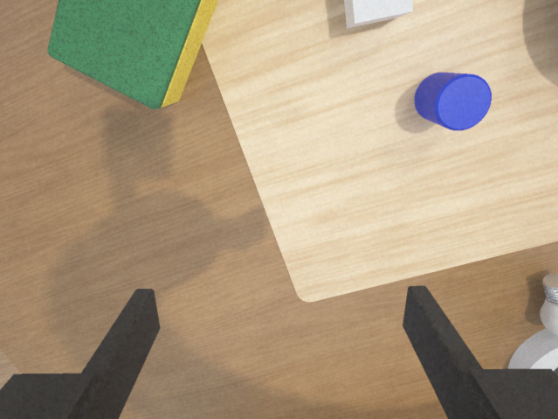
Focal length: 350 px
- the cylinder lateral position vs fingertips (inches; count right as positive): +3.6
- the spot at pixel (x=237, y=328) lateral offset from the fingertips (inches; positive means right): -1.4
- Cam view up-or-down from the gripper axis for the cylinder: up
- shift to point the gripper at the spot at pixel (x=69, y=4) (inches; use signs: + is right and up): [-4.0, +3.5]
- measured fingertip distance to the spot at pixel (x=148, y=363) (inches): 10.7
- forward TCP travel left to the cylinder (inches): 4.3
